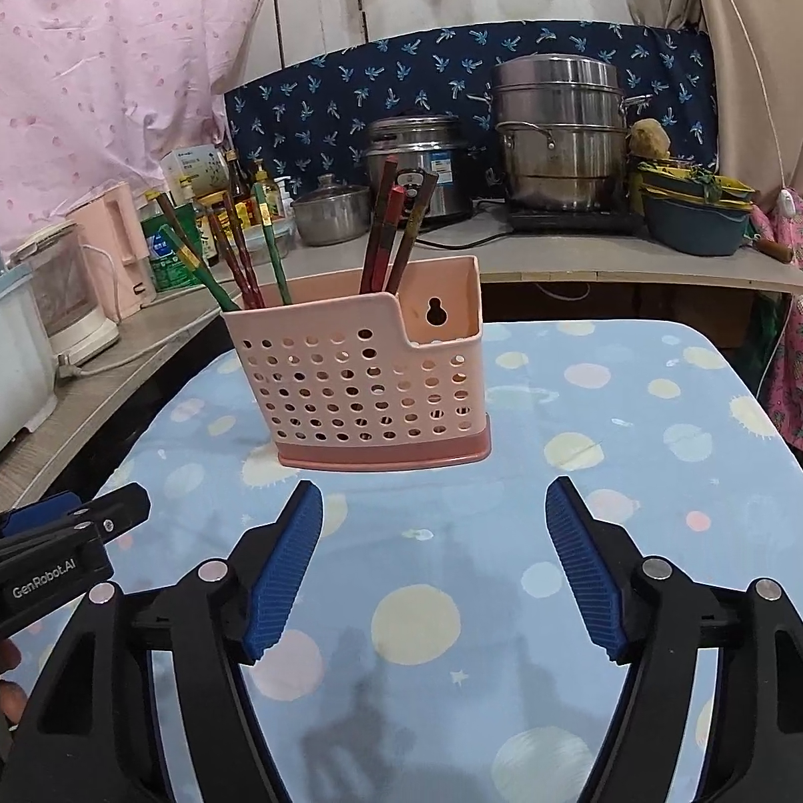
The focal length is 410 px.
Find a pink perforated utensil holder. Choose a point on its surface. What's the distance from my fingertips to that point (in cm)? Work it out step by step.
Where the fingertips would meet: pixel (438, 498), depth: about 12.9 cm
Pink perforated utensil holder: pixel (359, 383), depth: about 28.7 cm
Ahead = object depth - fingertip depth = 28.7 - 12.9 = 15.8 cm
Right of the fingertips: about -5.4 cm
Down from the fingertips: about -3.7 cm
Total distance = sqrt(ahead^2 + right^2 + down^2) = sqrt(15.8^2 + (-5.4)^2 + (-3.7)^2) = 17.1 cm
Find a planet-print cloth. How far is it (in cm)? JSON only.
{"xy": [433, 665], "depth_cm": 18.9}
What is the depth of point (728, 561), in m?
0.20
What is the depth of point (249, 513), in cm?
29.8
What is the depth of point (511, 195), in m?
0.81
